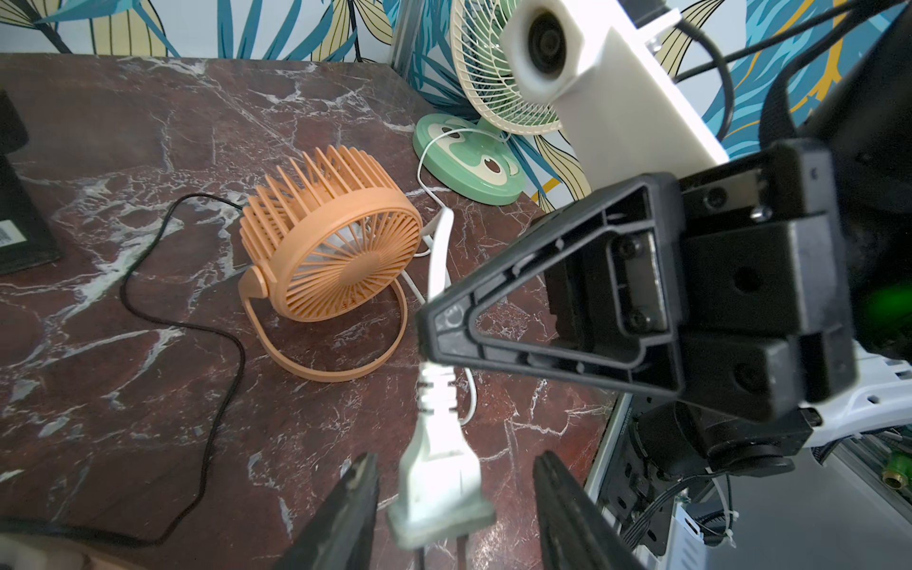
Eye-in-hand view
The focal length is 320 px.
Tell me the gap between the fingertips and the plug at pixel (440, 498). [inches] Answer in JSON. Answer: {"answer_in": 0.5}
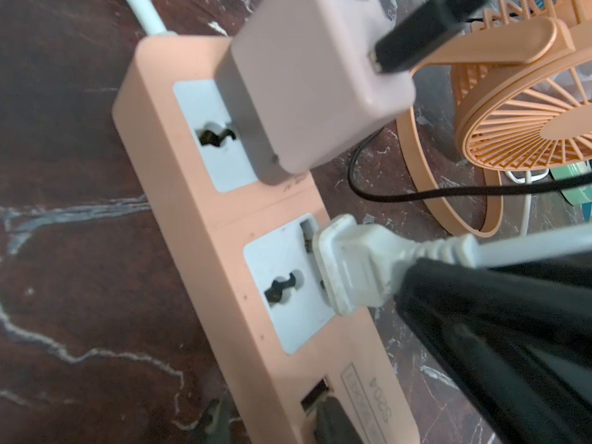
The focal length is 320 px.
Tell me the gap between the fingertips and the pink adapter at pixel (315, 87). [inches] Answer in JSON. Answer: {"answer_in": 3.3}
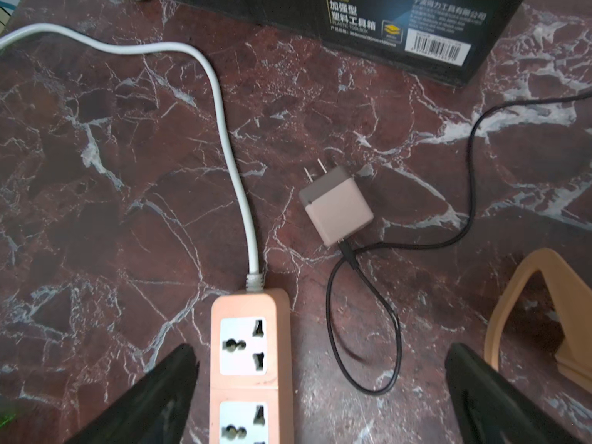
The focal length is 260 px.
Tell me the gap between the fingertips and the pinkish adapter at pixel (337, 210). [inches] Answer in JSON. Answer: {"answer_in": 4.2}
